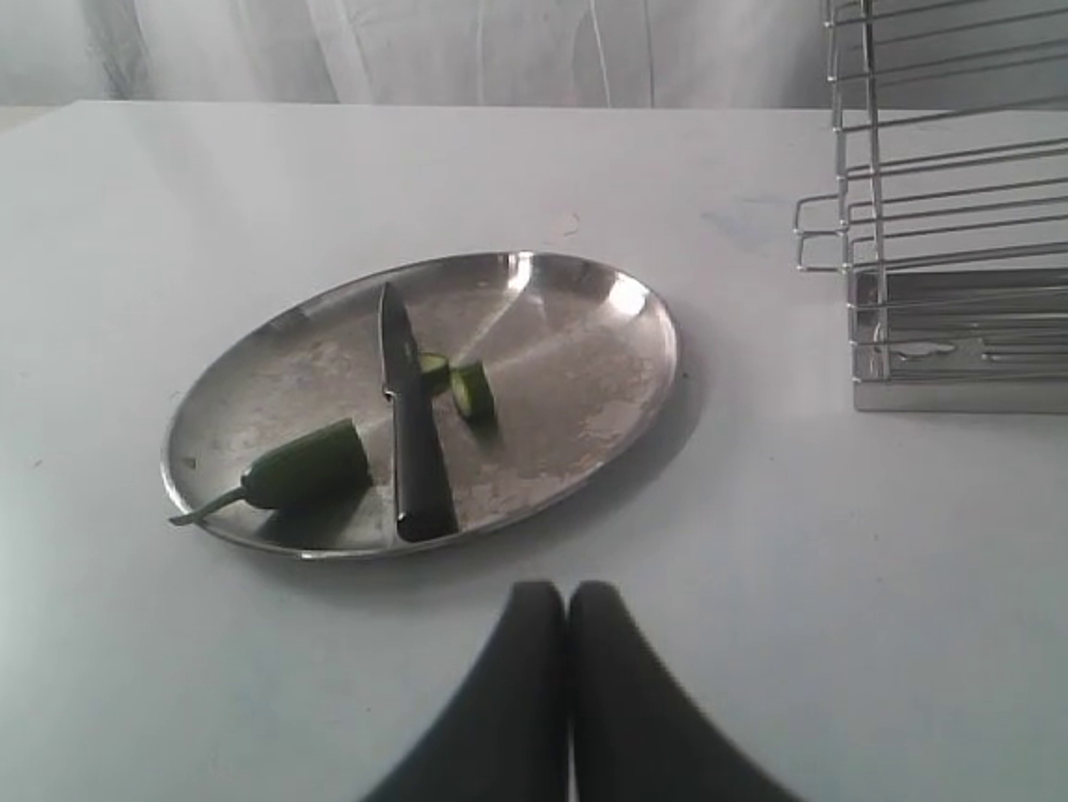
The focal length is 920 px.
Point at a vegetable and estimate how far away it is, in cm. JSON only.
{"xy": [319, 465], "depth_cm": 41.0}
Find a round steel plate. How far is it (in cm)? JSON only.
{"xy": [573, 336], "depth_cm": 49.9}
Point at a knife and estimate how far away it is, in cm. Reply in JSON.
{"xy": [420, 465], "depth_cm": 40.3}
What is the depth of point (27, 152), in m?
1.053
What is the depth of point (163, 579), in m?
0.398
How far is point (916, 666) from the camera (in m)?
0.299
